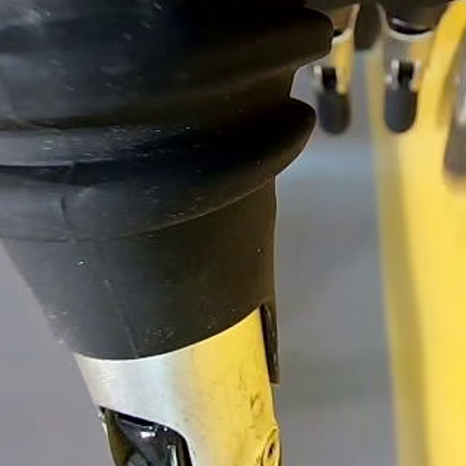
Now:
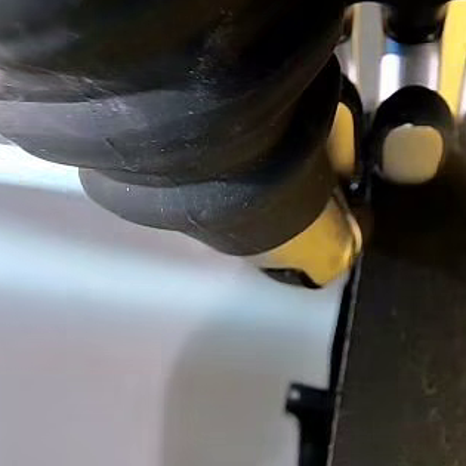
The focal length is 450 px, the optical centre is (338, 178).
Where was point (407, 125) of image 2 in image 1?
moved
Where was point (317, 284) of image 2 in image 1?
on the gripper
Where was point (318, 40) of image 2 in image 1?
on the gripper
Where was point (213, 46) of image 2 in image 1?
on the gripper
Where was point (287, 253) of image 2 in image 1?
on the gripper
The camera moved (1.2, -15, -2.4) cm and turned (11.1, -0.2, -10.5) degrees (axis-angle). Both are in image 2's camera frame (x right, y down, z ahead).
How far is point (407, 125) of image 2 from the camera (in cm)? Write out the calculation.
Match in image 1: it moved, so can't triangulate
Estimated depth ≈ 10.5 cm
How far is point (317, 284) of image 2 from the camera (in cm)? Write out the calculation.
Match in image 1: it moves with the camera, so can't triangulate
Estimated depth ≈ 11.2 cm
